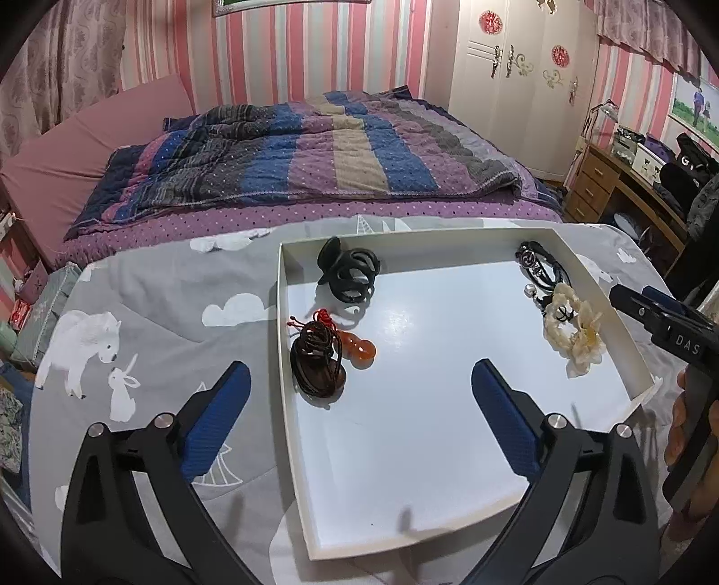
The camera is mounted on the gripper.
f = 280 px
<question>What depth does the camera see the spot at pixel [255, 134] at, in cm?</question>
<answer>116.4 cm.</answer>
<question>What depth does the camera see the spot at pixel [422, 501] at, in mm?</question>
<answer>134 mm.</answer>
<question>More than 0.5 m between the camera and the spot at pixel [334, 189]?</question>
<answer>Yes.</answer>
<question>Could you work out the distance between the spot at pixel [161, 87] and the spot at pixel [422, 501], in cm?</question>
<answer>267.5 cm.</answer>
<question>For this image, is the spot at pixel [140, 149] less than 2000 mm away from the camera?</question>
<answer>Yes.</answer>
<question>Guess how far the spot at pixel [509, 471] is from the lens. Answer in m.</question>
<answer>0.144 m.</answer>
